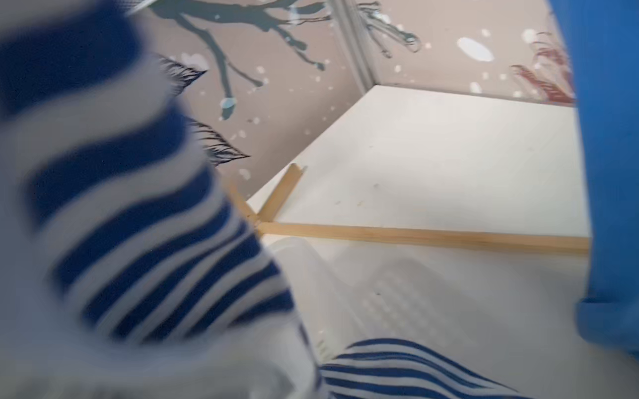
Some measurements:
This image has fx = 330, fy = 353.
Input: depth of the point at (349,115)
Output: About 69.1 cm from the camera.
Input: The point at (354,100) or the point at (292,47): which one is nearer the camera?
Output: The point at (292,47) is closer to the camera.
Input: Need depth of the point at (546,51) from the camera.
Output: Somewhere near 45.6 cm.
